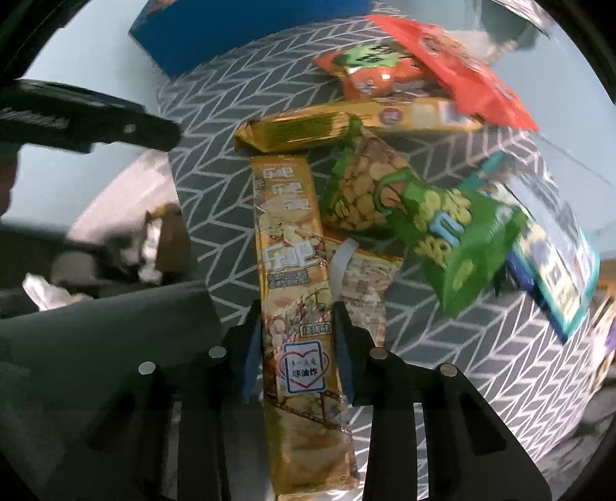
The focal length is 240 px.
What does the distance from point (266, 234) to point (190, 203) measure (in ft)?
0.369

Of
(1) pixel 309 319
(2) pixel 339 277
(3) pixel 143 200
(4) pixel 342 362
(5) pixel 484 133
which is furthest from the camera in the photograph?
(3) pixel 143 200

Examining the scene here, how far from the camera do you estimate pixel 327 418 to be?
0.276 ft

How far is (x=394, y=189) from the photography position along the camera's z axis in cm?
11.9

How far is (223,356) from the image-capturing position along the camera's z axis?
0.075m

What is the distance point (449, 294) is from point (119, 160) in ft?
2.655

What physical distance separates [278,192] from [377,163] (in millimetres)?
63

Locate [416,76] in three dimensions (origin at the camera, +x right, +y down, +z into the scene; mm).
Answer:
(101, -147, 141)

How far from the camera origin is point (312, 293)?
11.4 cm

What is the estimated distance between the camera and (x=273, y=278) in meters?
0.117

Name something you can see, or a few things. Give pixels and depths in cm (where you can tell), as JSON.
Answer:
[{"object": "red pack", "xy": [454, 66]}, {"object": "blue-white pack", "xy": [554, 254]}, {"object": "grey chevron tabletop", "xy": [216, 177], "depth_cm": 19.7}, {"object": "green peanut bag", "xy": [366, 189], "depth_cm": 13.3}, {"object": "long gold snack pack", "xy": [293, 270], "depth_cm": 11.9}, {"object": "orange bag", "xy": [370, 66], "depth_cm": 14.9}]

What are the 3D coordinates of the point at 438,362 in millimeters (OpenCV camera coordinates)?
(113, 90, 150)

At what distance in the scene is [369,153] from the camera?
0.135 m

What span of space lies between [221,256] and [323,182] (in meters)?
0.101

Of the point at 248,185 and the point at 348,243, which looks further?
the point at 248,185

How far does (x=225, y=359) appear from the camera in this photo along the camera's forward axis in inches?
2.88

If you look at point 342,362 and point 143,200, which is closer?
point 342,362

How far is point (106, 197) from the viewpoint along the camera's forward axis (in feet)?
1.996
